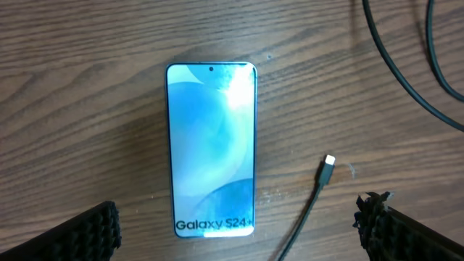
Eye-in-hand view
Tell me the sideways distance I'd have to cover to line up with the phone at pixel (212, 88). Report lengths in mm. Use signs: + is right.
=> -16
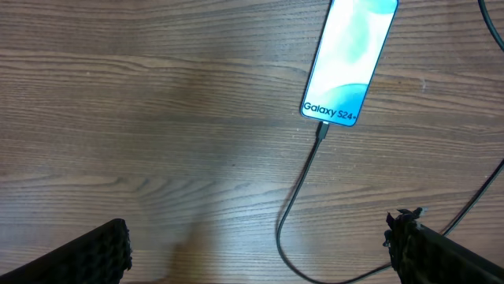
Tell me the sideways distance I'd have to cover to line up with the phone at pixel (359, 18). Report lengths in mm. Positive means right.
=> 124
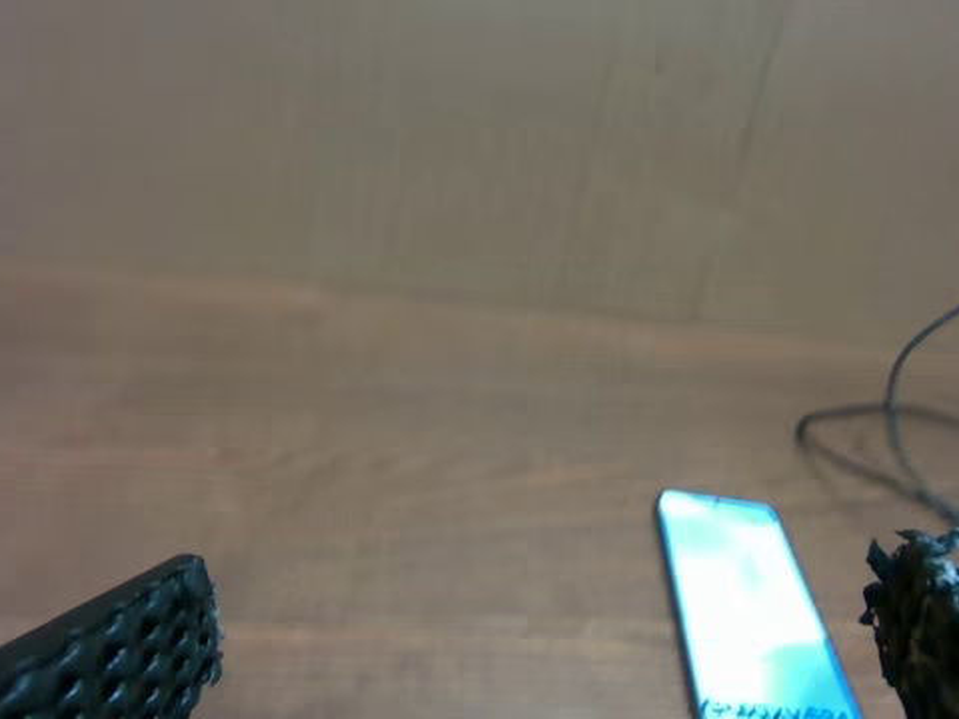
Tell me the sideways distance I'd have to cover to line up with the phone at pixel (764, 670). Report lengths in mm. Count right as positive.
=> 109
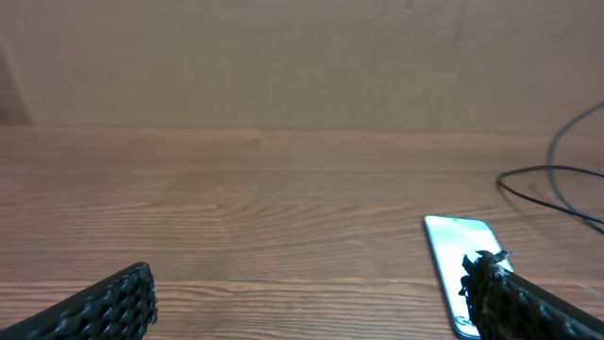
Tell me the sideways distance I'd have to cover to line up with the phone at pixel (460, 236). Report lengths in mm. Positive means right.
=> 180
